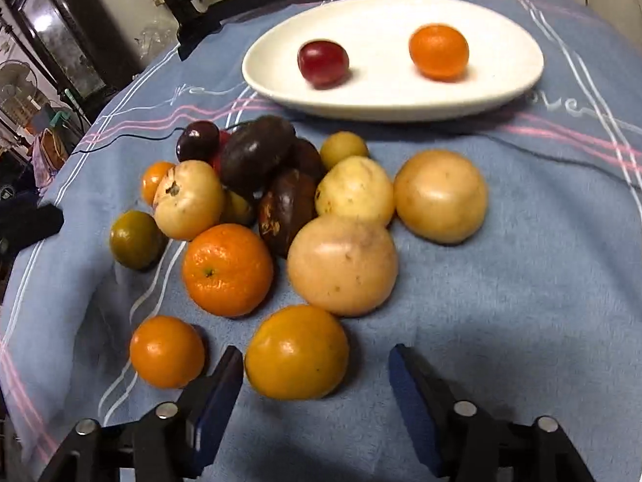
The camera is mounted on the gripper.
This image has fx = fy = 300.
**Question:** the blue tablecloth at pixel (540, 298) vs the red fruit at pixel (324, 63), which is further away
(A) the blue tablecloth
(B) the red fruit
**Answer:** B

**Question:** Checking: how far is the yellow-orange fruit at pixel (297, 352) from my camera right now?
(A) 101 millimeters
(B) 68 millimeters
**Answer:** A

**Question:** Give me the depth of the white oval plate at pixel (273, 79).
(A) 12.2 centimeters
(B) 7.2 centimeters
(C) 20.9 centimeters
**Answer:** C

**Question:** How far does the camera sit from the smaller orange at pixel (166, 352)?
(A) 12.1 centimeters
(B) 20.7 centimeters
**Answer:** A

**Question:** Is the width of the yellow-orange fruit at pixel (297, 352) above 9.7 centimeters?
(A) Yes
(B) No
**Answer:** B

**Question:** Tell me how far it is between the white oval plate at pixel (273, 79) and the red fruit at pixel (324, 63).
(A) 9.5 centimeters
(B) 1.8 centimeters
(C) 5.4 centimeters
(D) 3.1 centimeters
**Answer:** C

